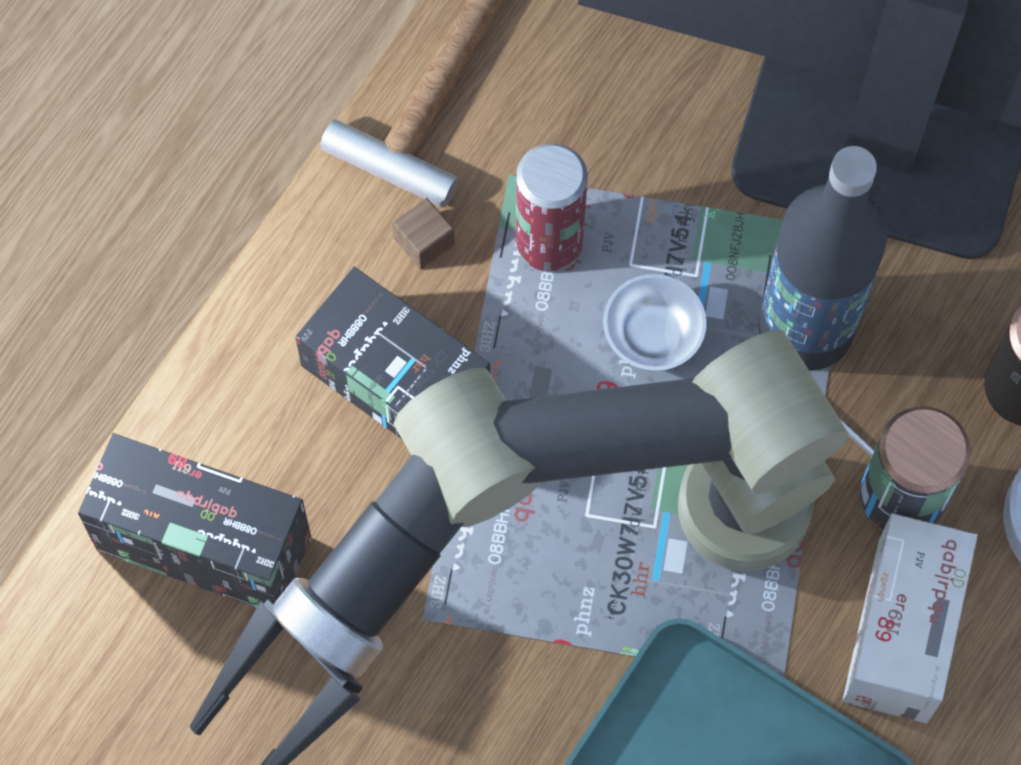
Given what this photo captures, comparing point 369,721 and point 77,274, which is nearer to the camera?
point 369,721

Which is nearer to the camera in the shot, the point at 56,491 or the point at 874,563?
the point at 874,563

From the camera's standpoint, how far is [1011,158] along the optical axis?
84.38 inches

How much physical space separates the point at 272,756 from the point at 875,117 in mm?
672

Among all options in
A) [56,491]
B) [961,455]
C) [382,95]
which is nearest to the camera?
[961,455]

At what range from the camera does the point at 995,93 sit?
2031mm

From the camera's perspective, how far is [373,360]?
2.021m

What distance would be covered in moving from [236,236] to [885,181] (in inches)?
35.04

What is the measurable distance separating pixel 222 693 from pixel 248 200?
1.006 meters

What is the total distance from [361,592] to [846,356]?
1.535 ft

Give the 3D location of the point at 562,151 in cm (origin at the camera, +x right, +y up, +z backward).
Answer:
(3.9, 17.2, -200.7)

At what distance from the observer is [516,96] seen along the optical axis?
217.1 cm

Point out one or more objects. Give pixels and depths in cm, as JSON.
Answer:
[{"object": "box", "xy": [195, 522], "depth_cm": 194.6}]

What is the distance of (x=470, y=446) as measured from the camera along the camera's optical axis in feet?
6.030

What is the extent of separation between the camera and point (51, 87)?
2.866 metres

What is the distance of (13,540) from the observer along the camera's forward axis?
2.696 metres

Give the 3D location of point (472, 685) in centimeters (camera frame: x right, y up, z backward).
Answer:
(-2.8, -22.6, -200.7)

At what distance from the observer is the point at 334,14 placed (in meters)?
2.896
